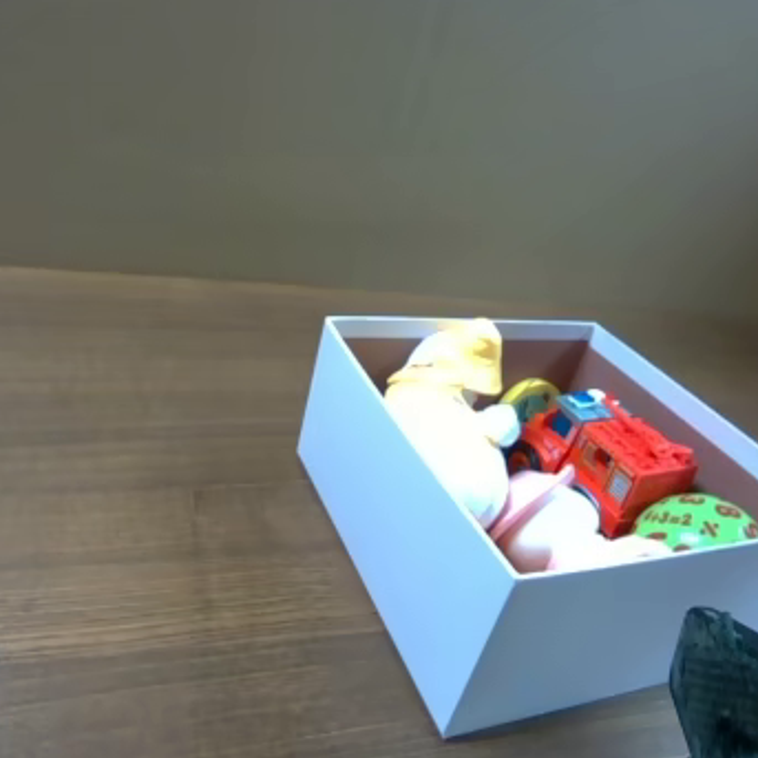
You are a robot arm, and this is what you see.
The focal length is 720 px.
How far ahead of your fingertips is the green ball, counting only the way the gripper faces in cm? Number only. 20.2
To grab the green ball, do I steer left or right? right
